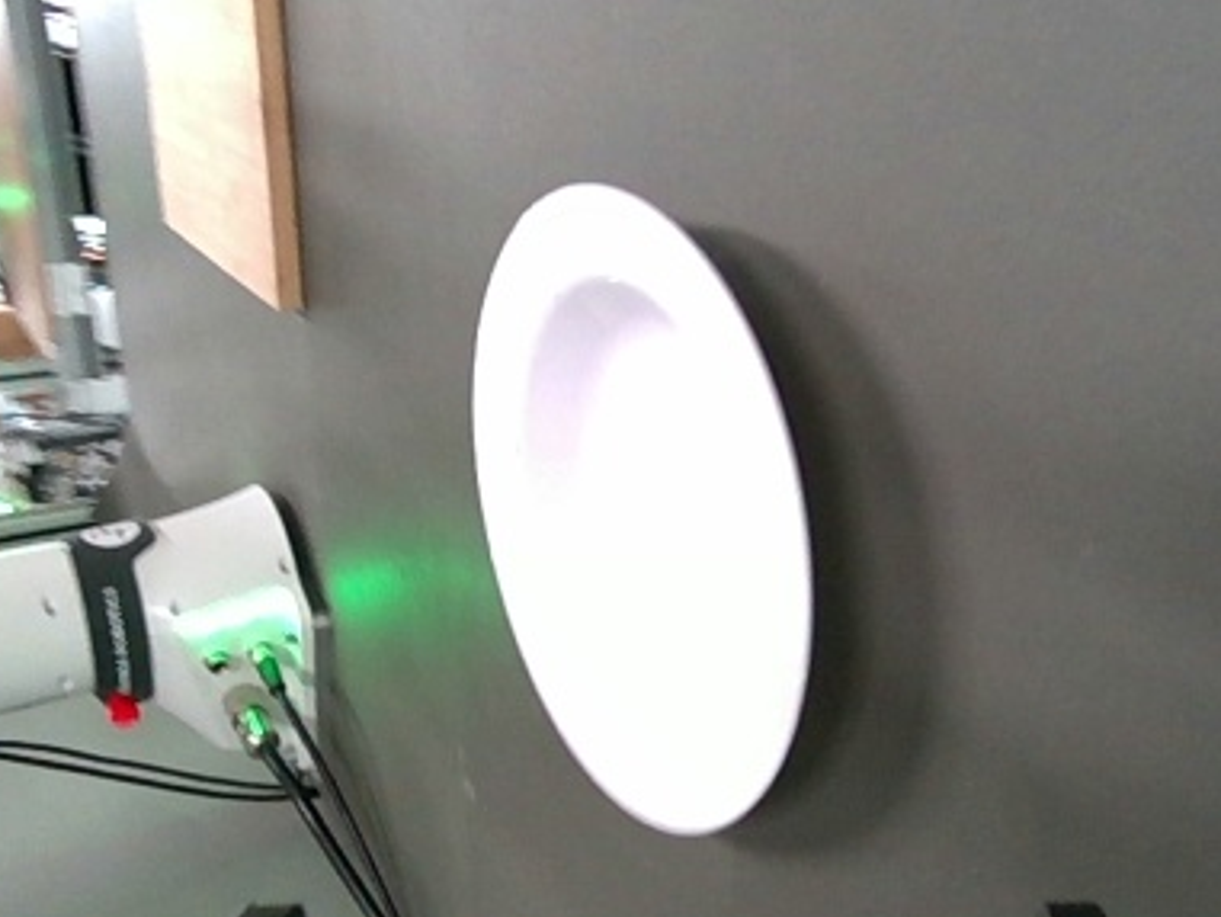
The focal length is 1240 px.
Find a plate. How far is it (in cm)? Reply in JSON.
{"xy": [639, 504], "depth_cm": 45.4}
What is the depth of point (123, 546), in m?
0.861
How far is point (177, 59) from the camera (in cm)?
88.4
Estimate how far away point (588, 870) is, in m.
0.576
